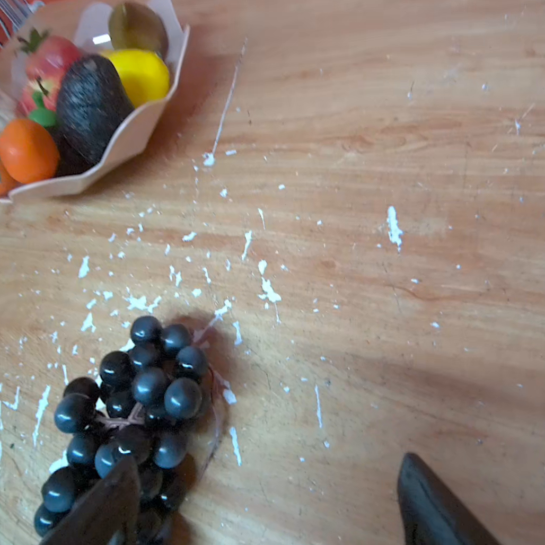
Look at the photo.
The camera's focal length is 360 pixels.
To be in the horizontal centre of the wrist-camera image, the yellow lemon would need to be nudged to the right.
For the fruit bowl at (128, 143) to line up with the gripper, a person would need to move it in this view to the right.
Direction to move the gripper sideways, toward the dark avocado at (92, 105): left.
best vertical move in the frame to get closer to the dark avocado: up
